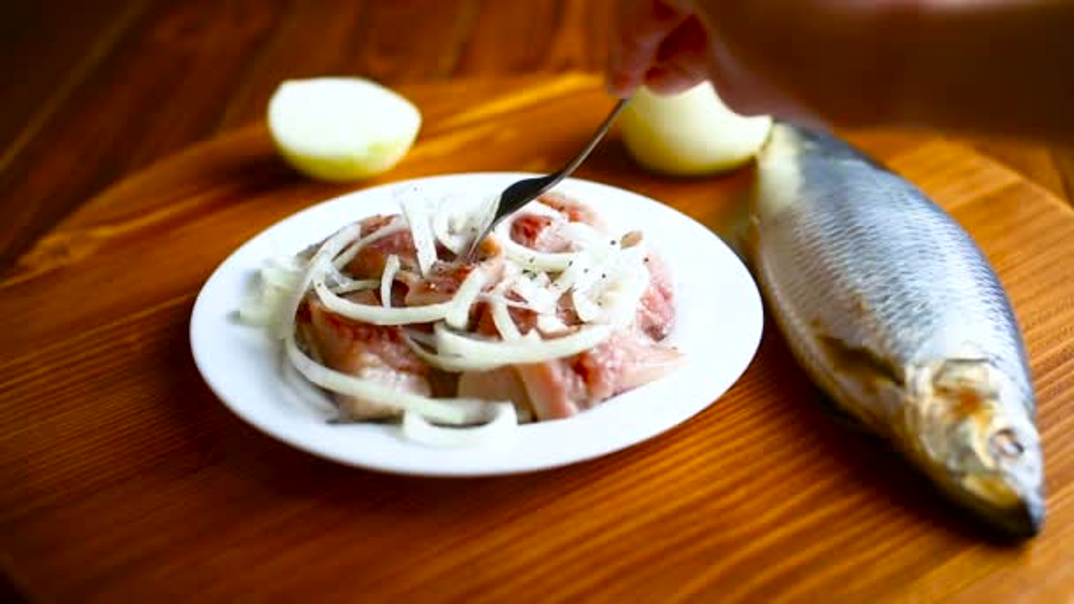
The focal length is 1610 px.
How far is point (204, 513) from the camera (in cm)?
50.5
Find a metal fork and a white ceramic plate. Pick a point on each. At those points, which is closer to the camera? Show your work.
Metal fork: at (541, 182), depth ≈ 60.4 cm
White ceramic plate: at (536, 444), depth ≈ 49.7 cm
Compare the depths: 49.7 < 60.4
Answer: white ceramic plate
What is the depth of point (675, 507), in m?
0.50
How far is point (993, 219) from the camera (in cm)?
64.3
